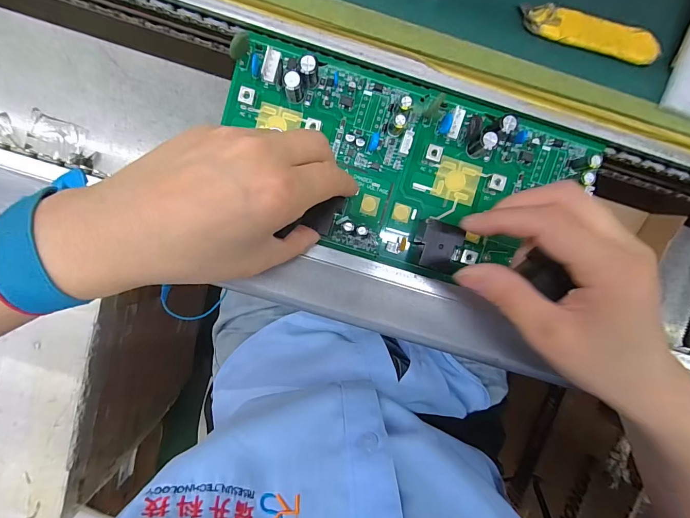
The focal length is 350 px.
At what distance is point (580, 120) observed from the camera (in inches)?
9.67

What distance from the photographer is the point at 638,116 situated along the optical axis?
0.24 metres

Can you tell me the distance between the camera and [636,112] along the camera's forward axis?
241 millimetres

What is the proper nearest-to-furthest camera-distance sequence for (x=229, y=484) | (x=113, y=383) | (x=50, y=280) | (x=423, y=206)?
1. (x=50, y=280)
2. (x=229, y=484)
3. (x=423, y=206)
4. (x=113, y=383)

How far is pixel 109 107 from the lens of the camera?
1.087 feet

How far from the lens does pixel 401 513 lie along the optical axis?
6.94 inches

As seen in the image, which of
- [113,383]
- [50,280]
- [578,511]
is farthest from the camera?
[113,383]

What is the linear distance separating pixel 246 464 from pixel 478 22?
0.31m

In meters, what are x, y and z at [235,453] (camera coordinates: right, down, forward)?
(-0.062, 0.110, 0.188)

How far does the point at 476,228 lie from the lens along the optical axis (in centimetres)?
19.6

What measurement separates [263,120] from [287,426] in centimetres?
20.8

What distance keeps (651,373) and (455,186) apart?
5.89 inches

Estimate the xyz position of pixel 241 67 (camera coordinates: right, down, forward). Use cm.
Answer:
(-7.1, -12.9, 23.6)

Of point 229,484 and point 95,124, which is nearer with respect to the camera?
point 229,484

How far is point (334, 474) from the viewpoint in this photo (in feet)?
0.67

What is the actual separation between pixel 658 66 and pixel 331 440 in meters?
0.33

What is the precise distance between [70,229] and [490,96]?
0.830ft

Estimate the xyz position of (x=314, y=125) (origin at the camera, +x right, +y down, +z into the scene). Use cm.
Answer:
(-2.1, -8.9, 23.4)

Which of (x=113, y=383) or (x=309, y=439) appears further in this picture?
(x=113, y=383)

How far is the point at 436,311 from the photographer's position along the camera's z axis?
0.24 m

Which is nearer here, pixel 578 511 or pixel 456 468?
pixel 456 468

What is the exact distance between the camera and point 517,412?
61.6cm

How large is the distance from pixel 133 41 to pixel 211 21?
15.2 cm
